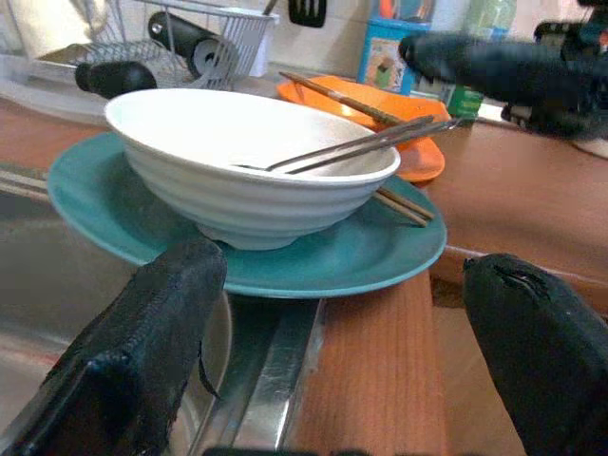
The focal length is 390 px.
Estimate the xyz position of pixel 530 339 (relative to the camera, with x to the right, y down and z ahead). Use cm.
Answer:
(4.3, 2.1, 7.3)

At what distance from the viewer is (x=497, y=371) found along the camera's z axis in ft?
0.28

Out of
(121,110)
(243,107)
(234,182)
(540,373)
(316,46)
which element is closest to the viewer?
(540,373)

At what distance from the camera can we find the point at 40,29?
435 millimetres

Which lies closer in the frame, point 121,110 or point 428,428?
point 428,428

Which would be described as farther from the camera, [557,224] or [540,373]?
[557,224]

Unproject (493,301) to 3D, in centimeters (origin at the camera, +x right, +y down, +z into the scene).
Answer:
(4.2, 1.6, 8.6)

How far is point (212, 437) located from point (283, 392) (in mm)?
32

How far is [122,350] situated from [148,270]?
0.02 m

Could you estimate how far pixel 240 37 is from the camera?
0.59 metres

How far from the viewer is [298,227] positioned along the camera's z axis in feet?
0.63

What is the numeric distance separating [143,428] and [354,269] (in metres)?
0.15

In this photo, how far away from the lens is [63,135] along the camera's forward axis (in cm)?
36.7

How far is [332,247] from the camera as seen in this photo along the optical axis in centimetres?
23.9

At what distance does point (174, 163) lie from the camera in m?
0.15

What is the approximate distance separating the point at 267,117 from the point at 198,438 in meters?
0.21

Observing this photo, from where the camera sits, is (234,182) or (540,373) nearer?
(540,373)

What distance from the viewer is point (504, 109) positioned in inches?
9.49

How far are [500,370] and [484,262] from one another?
24mm

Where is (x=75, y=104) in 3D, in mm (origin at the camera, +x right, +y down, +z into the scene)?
(-234, -126, 390)

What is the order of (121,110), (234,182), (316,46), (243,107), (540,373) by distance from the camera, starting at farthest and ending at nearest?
(316,46) > (243,107) > (121,110) > (234,182) > (540,373)

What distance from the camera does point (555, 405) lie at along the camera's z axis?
67 millimetres

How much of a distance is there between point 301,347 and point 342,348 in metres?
0.02
